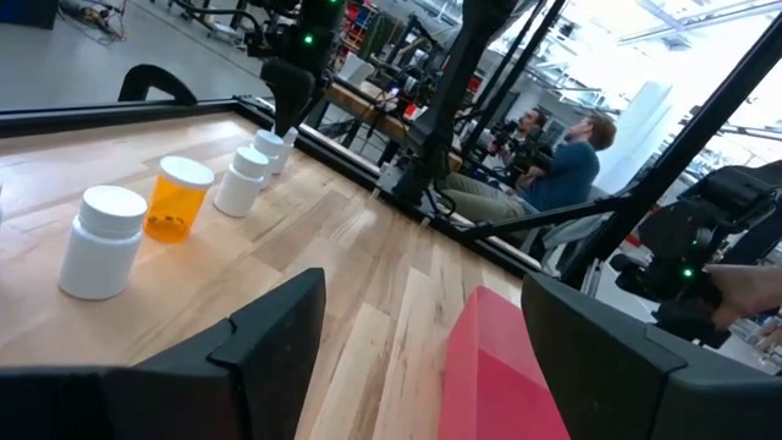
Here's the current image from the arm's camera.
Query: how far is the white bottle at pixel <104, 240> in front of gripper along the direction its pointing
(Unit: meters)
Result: 0.132 m
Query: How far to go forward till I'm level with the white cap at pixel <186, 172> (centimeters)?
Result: 23.5 cm
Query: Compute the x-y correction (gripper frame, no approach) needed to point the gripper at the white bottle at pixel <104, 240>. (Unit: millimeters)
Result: left: 194 mm; down: 39 mm
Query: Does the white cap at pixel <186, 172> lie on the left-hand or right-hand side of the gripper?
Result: left
